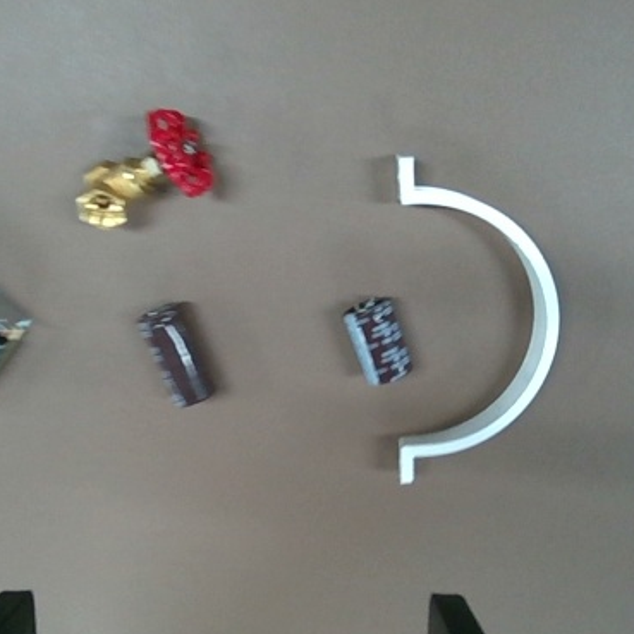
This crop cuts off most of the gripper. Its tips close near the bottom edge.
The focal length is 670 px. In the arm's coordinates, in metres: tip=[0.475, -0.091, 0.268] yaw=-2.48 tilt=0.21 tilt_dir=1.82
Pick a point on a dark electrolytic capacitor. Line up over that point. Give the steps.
Dark electrolytic capacitor: at (373, 323)
Going straight down, the gripper lands at: (294, 354)
Gap right in the picture: about 0.048 m
Gap up in the picture: about 0.026 m
Picture right, in the arm's axes = (cos(yaw), sin(yaw)) = (cos(-2.48), sin(-2.48)) = (-0.789, -0.614)
Picture up, in the arm's axes = (-sin(yaw), cos(yaw)) = (0.614, -0.789)
Move = gap right * picture right + gap up * picture up = 0.048 * (-0.789, -0.614) + 0.026 * (0.614, -0.789) = (-0.022, -0.050) m
Goal = tip + move = (0.475, -0.091) + (-0.022, -0.050) = (0.453, -0.141) m
Length of the move = sqrt((-0.022)^2 + (-0.050)^2) = 0.055 m
Lined up to begin with (within 0.02 m)? 0.055 >= 0.02, so no
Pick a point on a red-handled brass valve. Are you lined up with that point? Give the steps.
Red-handled brass valve: at (177, 160)
Going straight down, the gripper lands at: (294, 354)
Gap right in the picture: about -0.058 m
Gap up in the picture: about 0.119 m
Picture right, in the arm's axes = (cos(yaw), sin(yaw)) = (cos(-2.48), sin(-2.48)) = (-0.789, -0.614)
Picture up, in the arm's axes = (-sin(yaw), cos(yaw)) = (0.614, -0.789)
Move = gap right * picture right + gap up * picture up = -0.058 * (-0.789, -0.614) + 0.119 * (0.614, -0.789) = (0.119, -0.058) m
Goal = tip + move = (0.475, -0.091) + (0.119, -0.058) = (0.594, -0.149) m
Length of the move = sqrt(0.119^2 + (-0.058)^2) = 0.132 m
Lined up (within 0.02 m)? 0.132 >= 0.02, so no
